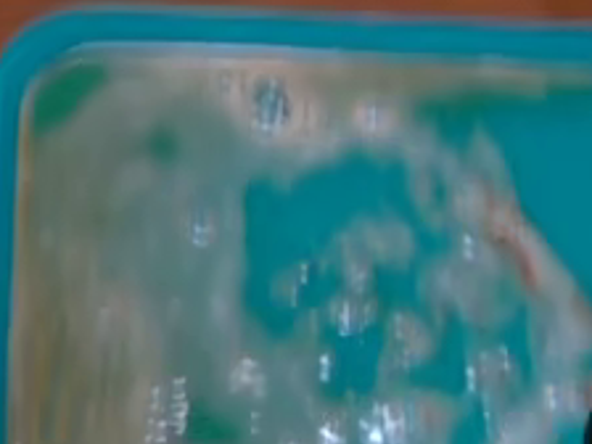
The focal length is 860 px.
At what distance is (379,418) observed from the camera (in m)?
0.294

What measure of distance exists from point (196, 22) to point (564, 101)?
6.69 inches

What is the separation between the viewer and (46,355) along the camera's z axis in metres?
0.275

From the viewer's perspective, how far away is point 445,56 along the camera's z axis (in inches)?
15.85

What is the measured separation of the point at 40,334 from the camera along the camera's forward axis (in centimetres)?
27.9

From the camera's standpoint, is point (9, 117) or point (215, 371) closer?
point (215, 371)

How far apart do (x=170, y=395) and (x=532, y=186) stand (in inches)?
7.02

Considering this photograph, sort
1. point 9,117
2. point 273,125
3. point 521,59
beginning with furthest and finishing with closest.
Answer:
point 521,59 > point 273,125 > point 9,117

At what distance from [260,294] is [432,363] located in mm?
63

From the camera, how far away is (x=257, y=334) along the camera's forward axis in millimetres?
300

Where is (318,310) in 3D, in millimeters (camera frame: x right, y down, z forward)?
(7, 30, 310)

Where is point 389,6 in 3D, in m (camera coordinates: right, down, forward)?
(0.045, -0.106, 0.423)

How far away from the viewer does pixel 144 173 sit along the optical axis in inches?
12.79

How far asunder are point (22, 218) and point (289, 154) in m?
0.109

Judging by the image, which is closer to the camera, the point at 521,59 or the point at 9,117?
the point at 9,117

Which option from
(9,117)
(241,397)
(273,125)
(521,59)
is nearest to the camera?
(241,397)

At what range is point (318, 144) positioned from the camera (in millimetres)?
355

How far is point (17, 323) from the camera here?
0.914ft

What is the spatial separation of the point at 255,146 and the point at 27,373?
129 mm

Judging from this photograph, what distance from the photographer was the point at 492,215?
1.166 feet

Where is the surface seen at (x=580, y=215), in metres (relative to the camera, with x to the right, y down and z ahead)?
(0.112, -0.004, 0.367)
